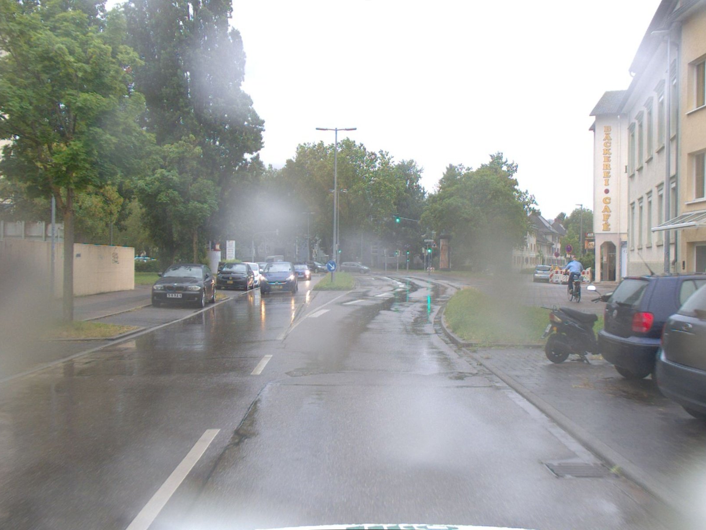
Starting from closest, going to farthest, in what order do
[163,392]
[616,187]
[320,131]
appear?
[163,392]
[320,131]
[616,187]

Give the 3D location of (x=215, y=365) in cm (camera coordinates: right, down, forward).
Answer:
(-206, 143, 1076)

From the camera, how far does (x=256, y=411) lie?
7422 millimetres

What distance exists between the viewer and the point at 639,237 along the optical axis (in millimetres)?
32226

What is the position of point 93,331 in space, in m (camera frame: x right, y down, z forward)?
(-5.45, 1.33, 15.04)

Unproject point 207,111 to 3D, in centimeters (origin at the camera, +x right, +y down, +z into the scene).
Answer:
(-1139, -1142, 5575)

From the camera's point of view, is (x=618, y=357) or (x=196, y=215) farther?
(x=196, y=215)

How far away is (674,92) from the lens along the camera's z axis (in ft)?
79.9

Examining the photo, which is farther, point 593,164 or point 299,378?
point 593,164

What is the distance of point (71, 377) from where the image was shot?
15.3 meters

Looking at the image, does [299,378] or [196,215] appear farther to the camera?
[196,215]

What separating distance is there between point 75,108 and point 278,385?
8.09m

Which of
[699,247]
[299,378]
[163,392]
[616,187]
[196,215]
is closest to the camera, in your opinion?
[163,392]

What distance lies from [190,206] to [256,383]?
20.6 metres

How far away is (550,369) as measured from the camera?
10.4m

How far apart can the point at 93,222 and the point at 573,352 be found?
85.2 ft

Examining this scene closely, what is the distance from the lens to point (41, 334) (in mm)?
14237

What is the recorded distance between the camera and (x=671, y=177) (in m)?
22.7

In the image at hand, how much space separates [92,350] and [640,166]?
25.9m

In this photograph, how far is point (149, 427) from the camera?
22.1 feet

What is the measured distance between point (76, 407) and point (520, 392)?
10.5 m

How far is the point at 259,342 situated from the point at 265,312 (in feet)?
68.7

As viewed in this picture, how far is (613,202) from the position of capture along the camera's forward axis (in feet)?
176
